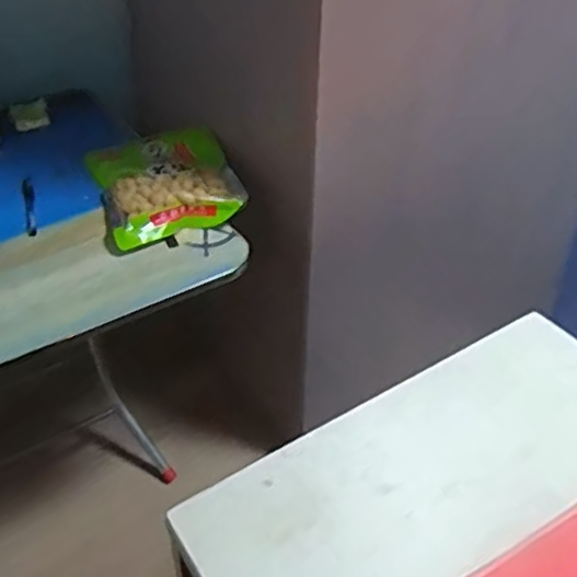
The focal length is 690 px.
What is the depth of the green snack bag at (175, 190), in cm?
93.0
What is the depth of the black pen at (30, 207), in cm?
90.4
